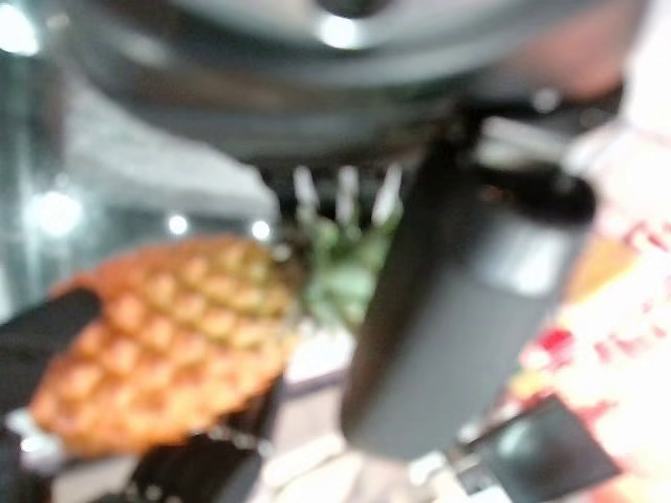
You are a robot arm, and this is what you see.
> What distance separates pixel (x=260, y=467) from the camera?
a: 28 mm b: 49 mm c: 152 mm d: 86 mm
c
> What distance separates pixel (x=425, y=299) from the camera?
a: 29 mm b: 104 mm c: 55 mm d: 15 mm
c
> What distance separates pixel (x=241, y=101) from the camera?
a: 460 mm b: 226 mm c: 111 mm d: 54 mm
d
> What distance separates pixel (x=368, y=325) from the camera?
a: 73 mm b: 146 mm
a
